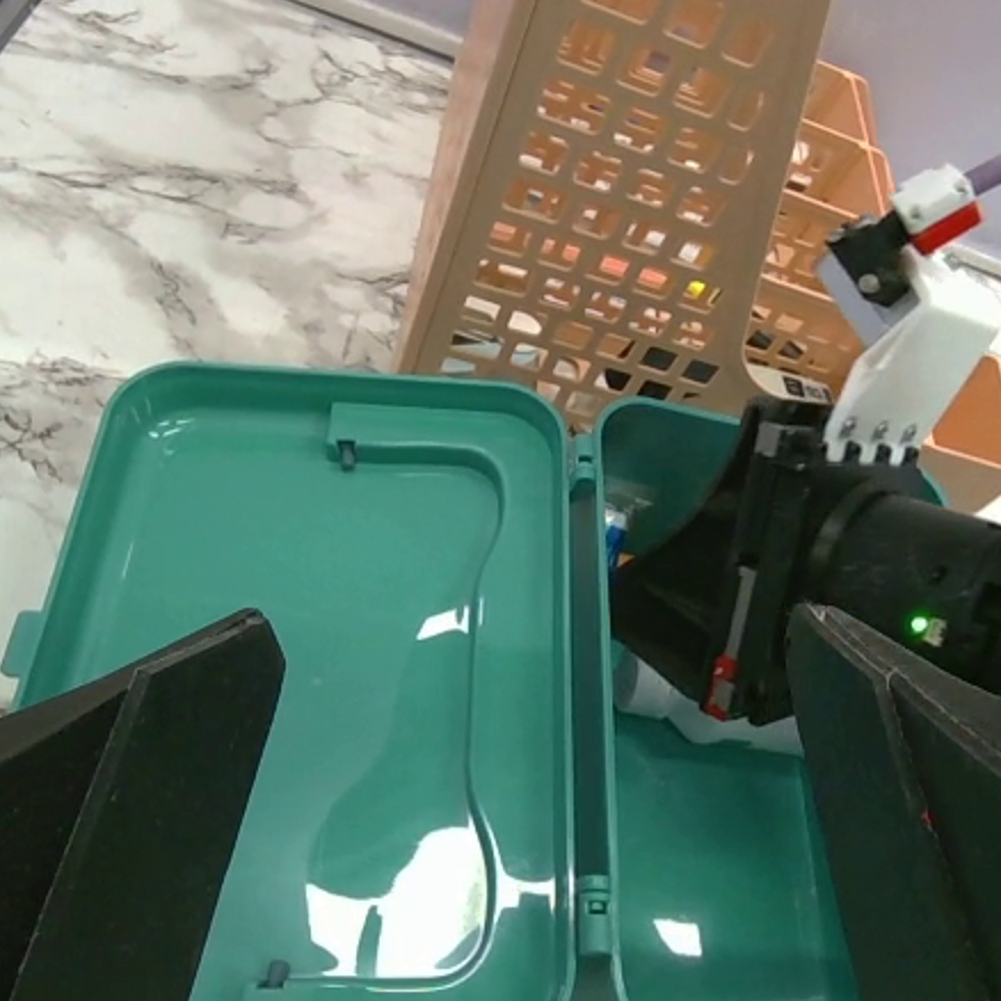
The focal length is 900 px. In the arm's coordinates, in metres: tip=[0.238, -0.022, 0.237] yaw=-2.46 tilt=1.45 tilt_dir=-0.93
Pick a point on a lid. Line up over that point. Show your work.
Lid: at (396, 903)
Spot straight below the gripper: (388, 827)
Offset right in the picture ≈ 0.004 m
Offset up in the picture ≈ -0.022 m
Picture right, in the arm's axes = (cos(yaw), sin(yaw)) = (cos(-2.46), sin(-2.46)) = (-0.777, -0.630)
Picture up, in the arm's axes = (-sin(yaw), cos(yaw)) = (0.630, -0.777)
Move = offset right * picture right + offset up * picture up = 0.004 * (-0.777, -0.630) + (-0.022) * (0.630, -0.777) = (-0.017, 0.015) m
Target = tip + move = (0.238, -0.022) + (-0.017, 0.015) = (0.221, -0.007) m
Distance to move = sqrt((-0.017)^2 + 0.015^2) = 0.023 m
Lined up before the move (within 0.02 m)? 0.023 >= 0.02, so no
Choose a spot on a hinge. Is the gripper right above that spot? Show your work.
Hinge: at (595, 890)
Spot straight below the gripper: (388, 827)
Offset right in the picture ≈ 0.050 m
Offset up in the picture ≈ -0.021 m
Picture right, in the arm's axes = (cos(yaw), sin(yaw)) = (cos(-2.46), sin(-2.46)) = (-0.777, -0.630)
Picture up, in the arm's axes = (-sin(yaw), cos(yaw)) = (0.630, -0.777)
Move = offset right * picture right + offset up * picture up = 0.050 * (-0.777, -0.630) + (-0.021) * (0.630, -0.777) = (-0.052, -0.015) m
Target = tip + move = (0.238, -0.022) + (-0.052, -0.015) = (0.186, -0.037) m
Distance to move = sqrt((-0.052)^2 + (-0.015)^2) = 0.054 m
Lined up (within 0.02 m)? 0.054 >= 0.02, so no
